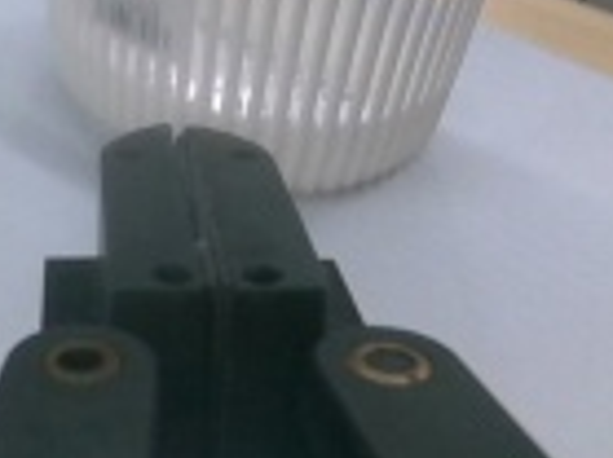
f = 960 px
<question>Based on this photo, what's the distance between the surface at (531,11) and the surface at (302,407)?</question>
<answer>461 millimetres</answer>
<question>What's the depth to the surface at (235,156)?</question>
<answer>106 millimetres</answer>
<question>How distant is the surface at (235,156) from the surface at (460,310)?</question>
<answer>198 millimetres</answer>
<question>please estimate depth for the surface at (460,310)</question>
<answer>295 millimetres</answer>
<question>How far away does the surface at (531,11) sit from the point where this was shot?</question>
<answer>507 millimetres</answer>
